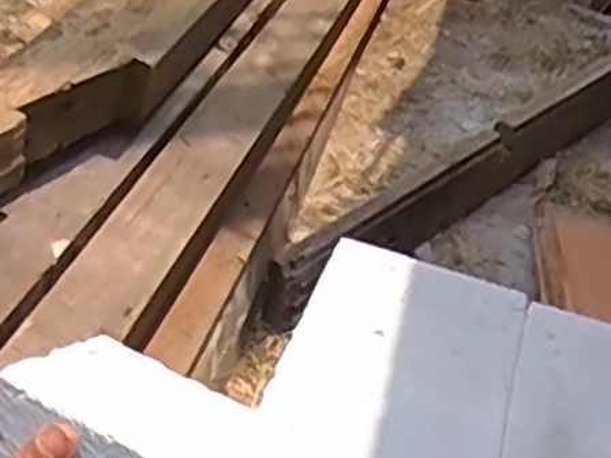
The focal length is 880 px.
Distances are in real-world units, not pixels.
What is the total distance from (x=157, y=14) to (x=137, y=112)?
114mm

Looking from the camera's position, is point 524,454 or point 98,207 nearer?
point 524,454

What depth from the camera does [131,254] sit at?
761 mm

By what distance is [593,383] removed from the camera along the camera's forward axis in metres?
0.777

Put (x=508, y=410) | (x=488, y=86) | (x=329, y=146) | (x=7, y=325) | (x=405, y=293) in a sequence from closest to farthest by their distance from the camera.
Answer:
(x=7, y=325)
(x=508, y=410)
(x=405, y=293)
(x=329, y=146)
(x=488, y=86)

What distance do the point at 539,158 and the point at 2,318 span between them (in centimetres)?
101.8

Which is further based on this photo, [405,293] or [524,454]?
[405,293]

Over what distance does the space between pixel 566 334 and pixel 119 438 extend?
515 millimetres

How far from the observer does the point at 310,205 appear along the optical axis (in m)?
1.389

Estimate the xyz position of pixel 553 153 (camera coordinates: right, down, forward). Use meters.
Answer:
(0.403, -0.125, 1.474)

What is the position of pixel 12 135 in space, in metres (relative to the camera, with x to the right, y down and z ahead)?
(-0.232, -0.074, 0.684)

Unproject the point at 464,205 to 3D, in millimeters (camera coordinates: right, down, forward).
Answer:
(240, -37, 1364)

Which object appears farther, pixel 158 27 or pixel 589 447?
pixel 158 27

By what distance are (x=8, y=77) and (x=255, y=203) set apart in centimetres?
38.5

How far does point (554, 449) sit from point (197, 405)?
1.156 ft

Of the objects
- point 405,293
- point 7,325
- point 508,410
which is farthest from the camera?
point 405,293

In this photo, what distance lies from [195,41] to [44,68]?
0.195 meters

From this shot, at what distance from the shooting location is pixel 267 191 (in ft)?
3.502

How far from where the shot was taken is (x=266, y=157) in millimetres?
1099

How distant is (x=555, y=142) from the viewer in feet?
4.798

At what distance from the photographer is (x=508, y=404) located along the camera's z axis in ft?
2.453

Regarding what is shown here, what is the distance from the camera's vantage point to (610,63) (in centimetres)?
151.0

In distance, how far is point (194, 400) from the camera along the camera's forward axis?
48.3cm
